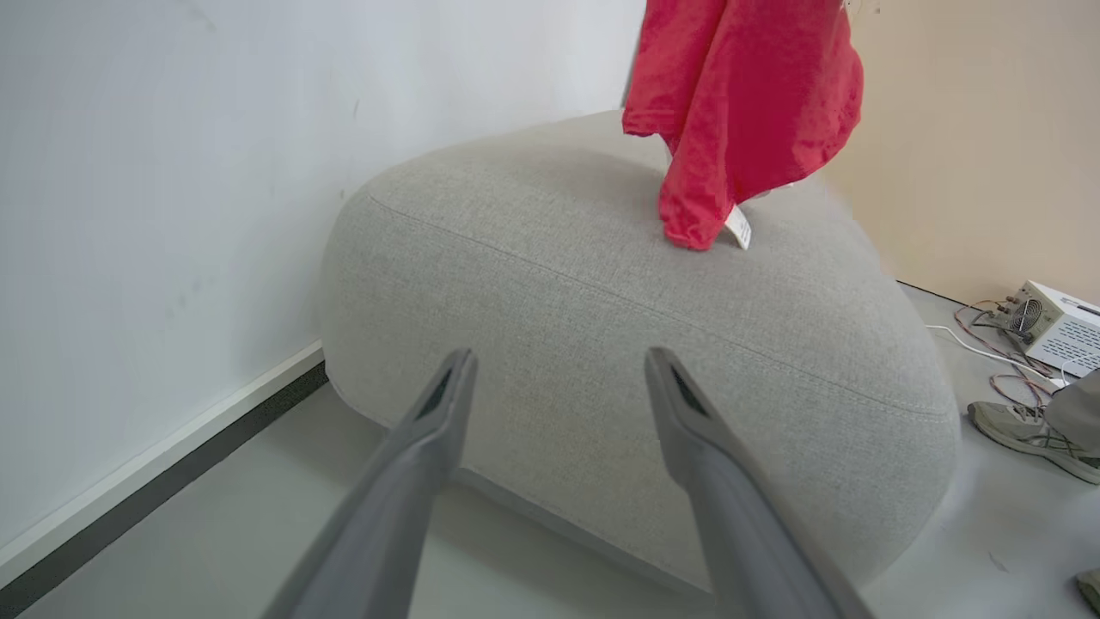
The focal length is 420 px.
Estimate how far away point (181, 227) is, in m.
0.351
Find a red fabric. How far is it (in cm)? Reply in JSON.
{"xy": [746, 84], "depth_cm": 28.9}
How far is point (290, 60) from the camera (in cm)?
38.1
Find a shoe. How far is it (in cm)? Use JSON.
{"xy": [1014, 424], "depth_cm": 77.1}
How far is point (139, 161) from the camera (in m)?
0.303
